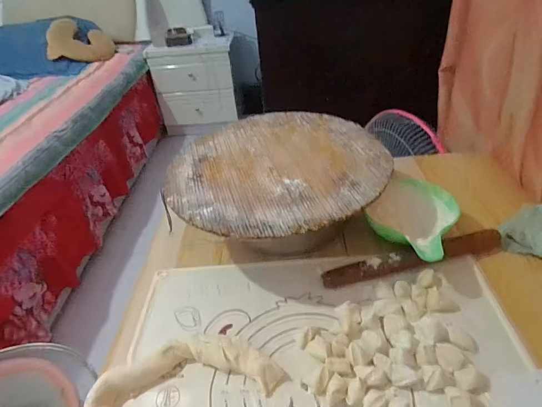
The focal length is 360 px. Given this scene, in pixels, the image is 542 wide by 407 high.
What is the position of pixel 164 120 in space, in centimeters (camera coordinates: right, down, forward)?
(-62.2, -48.3, 209.5)

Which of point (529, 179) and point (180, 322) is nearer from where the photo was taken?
point (180, 322)

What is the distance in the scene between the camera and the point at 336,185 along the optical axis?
0.52 metres

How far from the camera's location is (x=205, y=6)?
207.1cm

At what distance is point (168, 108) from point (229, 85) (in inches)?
14.74

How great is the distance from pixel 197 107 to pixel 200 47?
0.32m

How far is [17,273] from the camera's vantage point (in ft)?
3.26

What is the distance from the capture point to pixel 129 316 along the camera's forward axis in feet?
1.73

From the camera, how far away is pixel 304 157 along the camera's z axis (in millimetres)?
594

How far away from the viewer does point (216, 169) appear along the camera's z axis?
59.7 cm

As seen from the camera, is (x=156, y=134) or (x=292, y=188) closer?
(x=292, y=188)

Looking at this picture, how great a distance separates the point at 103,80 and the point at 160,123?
53.2 cm

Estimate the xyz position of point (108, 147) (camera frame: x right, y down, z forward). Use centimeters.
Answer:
(-66.7, -23.1, 146.4)

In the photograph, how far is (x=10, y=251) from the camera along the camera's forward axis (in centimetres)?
98.3

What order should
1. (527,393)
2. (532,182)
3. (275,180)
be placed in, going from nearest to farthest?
(527,393) → (275,180) → (532,182)

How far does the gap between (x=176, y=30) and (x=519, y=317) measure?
202.9 centimetres

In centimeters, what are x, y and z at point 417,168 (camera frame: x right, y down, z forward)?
(31.3, -7.5, 76.5)

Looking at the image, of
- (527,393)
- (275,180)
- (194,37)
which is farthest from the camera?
(194,37)

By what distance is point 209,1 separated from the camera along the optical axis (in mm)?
2046

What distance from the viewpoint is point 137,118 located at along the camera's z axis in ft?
5.76

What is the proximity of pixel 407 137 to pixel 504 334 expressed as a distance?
1.880ft

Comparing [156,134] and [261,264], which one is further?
[156,134]

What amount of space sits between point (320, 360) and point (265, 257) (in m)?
0.21
